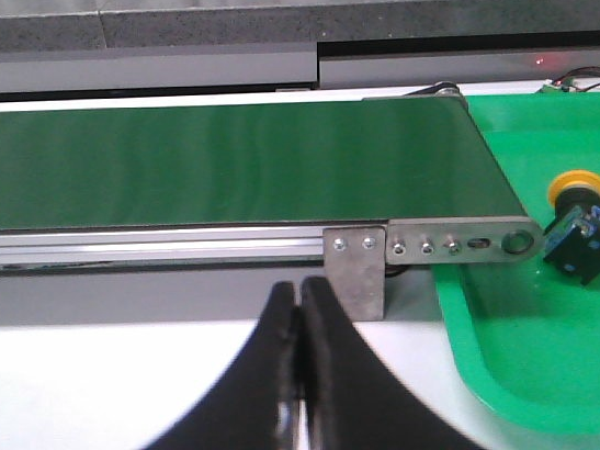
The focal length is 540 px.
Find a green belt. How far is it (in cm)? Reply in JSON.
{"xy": [213, 176], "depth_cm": 33.3}
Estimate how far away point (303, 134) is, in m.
0.372
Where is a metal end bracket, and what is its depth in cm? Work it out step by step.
Pixel: (360, 269)
Edge pixels: (326, 273), (384, 273)
Size in the image = 384 - 326 = 58 px
Real size ≈ 3.2 cm
Depth = focal length · real size / size in the image = 540 · 3.2 / 58 = 29.8 cm
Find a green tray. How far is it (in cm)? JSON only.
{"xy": [530, 363], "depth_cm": 28.8}
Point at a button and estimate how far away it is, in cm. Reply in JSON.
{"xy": [576, 223], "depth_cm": 32.0}
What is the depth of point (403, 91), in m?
0.581
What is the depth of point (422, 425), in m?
0.065
